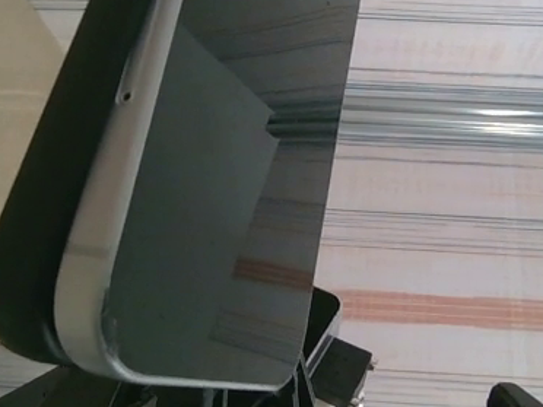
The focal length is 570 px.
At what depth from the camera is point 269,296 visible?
0.387ft

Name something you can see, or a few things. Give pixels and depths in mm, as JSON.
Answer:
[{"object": "case", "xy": [83, 114], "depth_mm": 73}]

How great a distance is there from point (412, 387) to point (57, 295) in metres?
0.61

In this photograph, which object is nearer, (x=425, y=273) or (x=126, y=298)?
(x=126, y=298)

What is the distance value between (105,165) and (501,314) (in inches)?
25.80

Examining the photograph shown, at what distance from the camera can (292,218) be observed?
126mm

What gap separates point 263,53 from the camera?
104mm

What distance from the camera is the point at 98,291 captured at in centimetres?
6.8

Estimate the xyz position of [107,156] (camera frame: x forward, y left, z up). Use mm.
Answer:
(72, 20, 6)

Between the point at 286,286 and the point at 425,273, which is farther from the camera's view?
the point at 425,273

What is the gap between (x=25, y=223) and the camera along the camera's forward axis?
0.07 metres

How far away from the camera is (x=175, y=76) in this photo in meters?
0.08

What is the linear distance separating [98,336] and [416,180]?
68.3 centimetres

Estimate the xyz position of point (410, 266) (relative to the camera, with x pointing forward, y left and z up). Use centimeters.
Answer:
(67.6, -16.8, -7.6)

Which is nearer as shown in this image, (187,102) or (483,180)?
(187,102)

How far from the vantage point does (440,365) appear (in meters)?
0.63

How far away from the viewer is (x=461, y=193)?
2.315 ft
